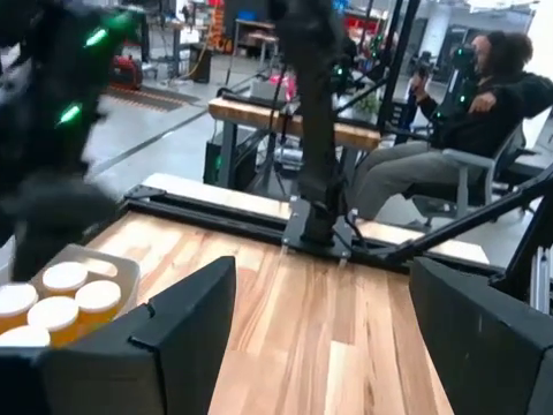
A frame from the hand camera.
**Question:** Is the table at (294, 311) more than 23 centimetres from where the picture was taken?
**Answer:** Yes.

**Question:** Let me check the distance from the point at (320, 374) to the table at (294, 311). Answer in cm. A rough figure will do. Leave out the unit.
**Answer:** 11

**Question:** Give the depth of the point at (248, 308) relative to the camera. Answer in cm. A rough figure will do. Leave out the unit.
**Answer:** 54

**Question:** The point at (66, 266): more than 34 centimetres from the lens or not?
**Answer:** Yes.

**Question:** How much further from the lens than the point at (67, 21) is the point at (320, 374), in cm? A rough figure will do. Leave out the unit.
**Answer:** 21

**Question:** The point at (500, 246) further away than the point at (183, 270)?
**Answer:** Yes.

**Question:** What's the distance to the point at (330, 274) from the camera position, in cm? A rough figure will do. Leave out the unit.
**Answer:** 64

